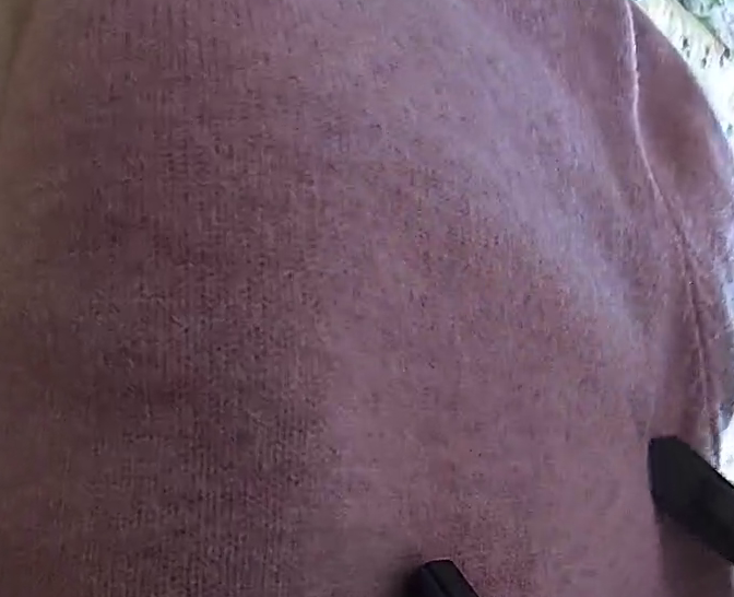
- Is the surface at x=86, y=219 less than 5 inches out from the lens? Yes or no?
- Yes.
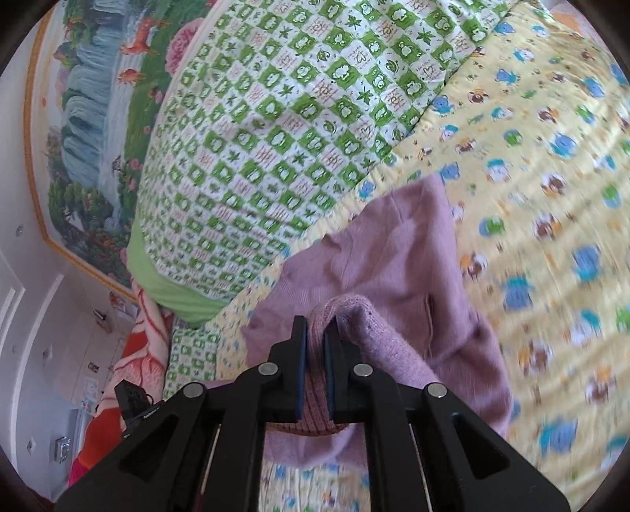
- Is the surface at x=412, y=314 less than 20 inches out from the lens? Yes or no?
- Yes.
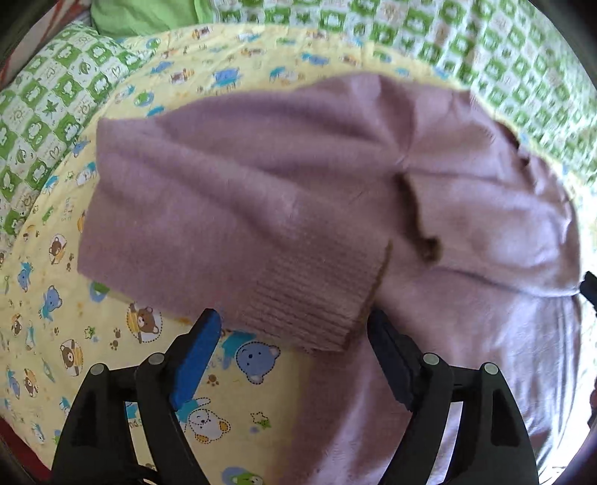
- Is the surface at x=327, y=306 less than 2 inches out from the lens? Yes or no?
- No.
